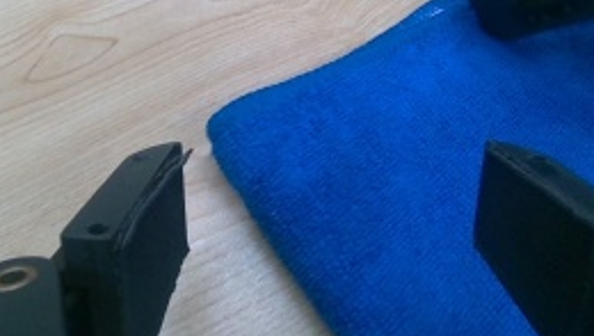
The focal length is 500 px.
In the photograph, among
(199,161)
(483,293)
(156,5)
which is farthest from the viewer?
(156,5)

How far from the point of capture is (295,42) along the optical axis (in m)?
0.17

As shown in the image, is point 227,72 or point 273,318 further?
point 227,72

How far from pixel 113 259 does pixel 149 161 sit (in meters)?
0.03

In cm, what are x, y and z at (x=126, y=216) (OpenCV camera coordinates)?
(-2.5, 0.7, 7.3)

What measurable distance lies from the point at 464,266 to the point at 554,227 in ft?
0.19

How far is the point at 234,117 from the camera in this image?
13.8 cm

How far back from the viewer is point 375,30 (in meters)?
0.18

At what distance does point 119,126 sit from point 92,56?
2.9 cm

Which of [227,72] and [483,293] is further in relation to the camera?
[227,72]

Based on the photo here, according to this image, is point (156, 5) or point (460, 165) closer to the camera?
point (460, 165)

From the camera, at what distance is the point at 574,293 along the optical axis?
0.07m

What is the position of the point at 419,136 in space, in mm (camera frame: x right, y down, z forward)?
(37, -10, 153)

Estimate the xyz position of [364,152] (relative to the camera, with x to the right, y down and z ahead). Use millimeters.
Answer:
(20, -5, 146)

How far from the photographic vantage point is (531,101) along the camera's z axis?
16.6 centimetres

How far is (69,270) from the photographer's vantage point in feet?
0.22

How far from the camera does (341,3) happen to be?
181 millimetres

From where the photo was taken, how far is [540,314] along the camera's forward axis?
3.24 inches

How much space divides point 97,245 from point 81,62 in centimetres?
11.1

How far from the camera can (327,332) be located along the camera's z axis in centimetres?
13.3

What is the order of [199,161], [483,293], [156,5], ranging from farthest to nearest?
1. [156,5]
2. [199,161]
3. [483,293]

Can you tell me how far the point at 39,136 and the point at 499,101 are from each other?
0.14 metres

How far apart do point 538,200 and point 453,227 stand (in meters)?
0.06
